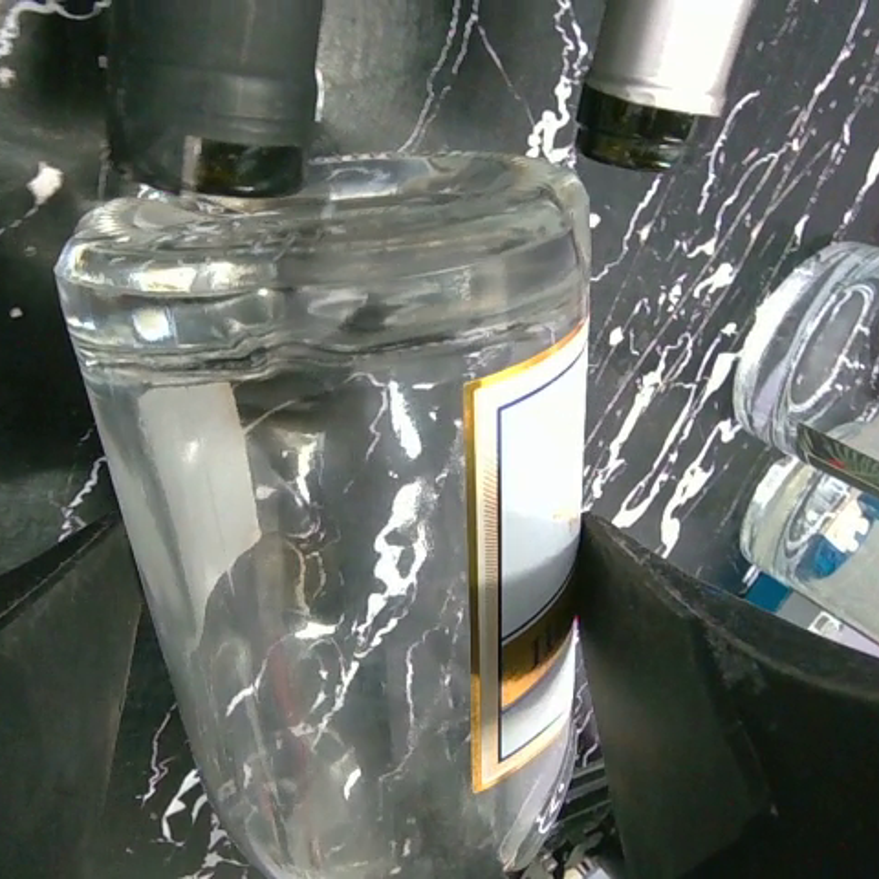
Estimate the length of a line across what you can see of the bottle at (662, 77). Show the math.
Physical size ≈ 2.6 cm
Opposite edges: (594, 58), (723, 94)
Size in pixels = √((723 − 594)² + (94 − 58)²) = 134 px
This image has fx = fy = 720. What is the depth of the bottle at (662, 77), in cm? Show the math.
Depth = focal length × physical size / size in pixels = 720 × 2.6 / 134 = 14.0 cm
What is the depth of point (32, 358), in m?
0.15
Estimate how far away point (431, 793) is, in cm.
13.8
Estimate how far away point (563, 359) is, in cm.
11.8
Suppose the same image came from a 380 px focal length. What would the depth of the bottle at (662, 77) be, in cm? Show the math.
Depth = focal length × physical size / size in pixels = 380 × 2.6 / 134 = 7.4 cm
